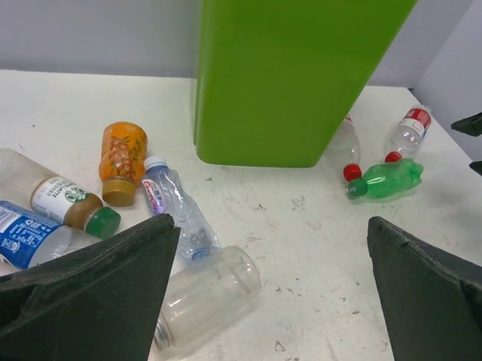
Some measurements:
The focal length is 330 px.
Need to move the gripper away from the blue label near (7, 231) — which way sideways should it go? Right.
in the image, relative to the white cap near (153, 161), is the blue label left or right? Left.
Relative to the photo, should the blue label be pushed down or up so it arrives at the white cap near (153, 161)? Up.
